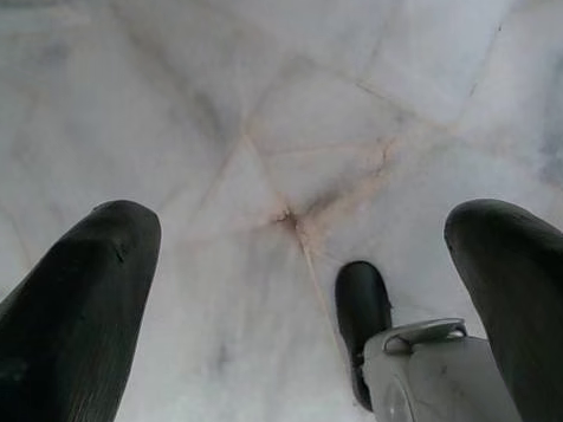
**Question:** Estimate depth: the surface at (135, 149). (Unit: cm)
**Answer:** 67.2

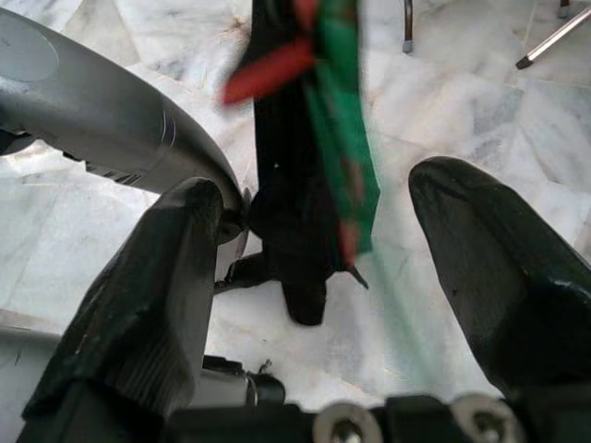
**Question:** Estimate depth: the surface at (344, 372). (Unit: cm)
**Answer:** 72.7

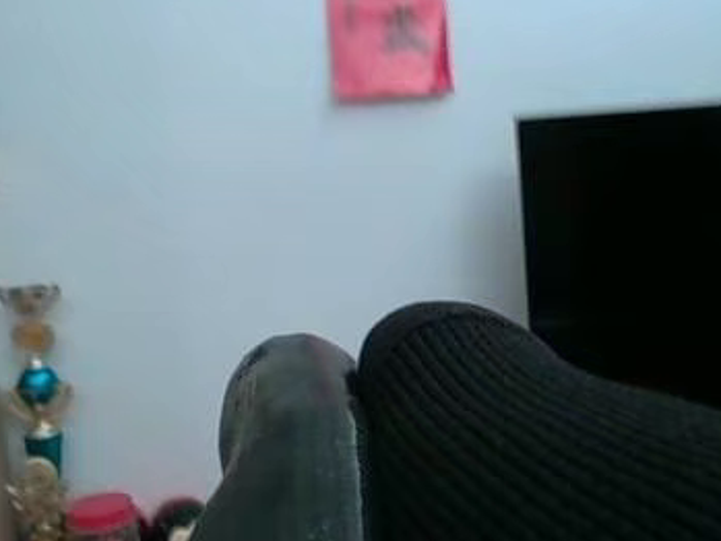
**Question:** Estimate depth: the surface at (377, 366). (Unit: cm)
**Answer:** 8.3

